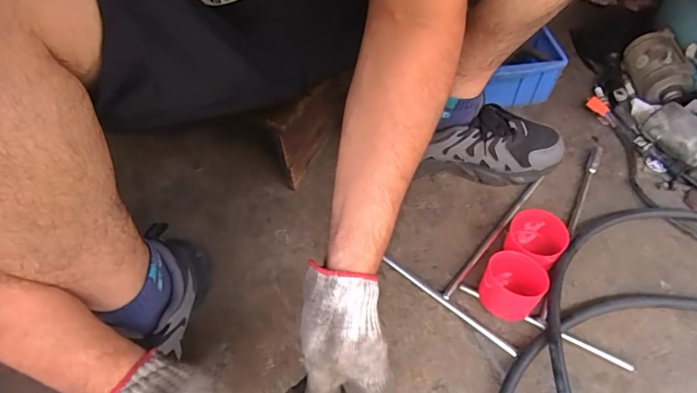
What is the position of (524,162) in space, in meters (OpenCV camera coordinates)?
(0.247, -0.047, 0.618)

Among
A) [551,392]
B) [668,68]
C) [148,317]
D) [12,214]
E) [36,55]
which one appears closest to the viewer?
[36,55]

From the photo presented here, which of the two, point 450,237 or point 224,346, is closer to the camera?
point 224,346

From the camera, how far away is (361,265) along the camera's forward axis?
13.64 inches

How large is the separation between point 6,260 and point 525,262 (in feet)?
1.596

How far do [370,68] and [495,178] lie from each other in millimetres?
333

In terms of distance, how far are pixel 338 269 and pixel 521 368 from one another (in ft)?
0.862

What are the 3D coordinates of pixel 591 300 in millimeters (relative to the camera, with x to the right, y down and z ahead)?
(288, 123, 519)

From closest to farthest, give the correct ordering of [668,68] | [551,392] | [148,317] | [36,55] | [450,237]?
[36,55]
[148,317]
[551,392]
[450,237]
[668,68]

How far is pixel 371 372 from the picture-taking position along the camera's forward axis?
0.325 meters

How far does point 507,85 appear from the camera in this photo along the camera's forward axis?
0.711m

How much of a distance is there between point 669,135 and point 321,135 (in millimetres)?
511

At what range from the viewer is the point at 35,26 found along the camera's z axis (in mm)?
194

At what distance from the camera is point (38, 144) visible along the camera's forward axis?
213 millimetres

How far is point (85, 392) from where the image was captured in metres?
0.295

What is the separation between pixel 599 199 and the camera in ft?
2.036

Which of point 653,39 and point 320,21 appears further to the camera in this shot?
point 653,39

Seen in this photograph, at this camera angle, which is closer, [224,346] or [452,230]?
[224,346]

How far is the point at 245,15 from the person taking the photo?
394 mm

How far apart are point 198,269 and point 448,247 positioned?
319mm

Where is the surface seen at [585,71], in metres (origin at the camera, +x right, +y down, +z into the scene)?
(0.425, -0.224, 0.787)

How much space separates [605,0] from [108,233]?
103.1cm

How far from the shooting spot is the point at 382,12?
1.207 ft
